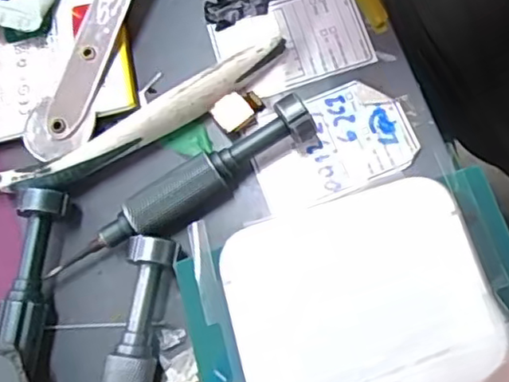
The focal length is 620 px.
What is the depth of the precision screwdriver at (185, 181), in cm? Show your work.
Opposite edges: (50, 280), (310, 114)
Real size across the line of sight: about 10.8 cm
Apparent size = sqrt((310 - 50)^2 + (280 - 114)^2) = 308 px
Distance from the camera = focal length * real size / apparent size = 620 * 10.8 / 308 = 21.7 cm
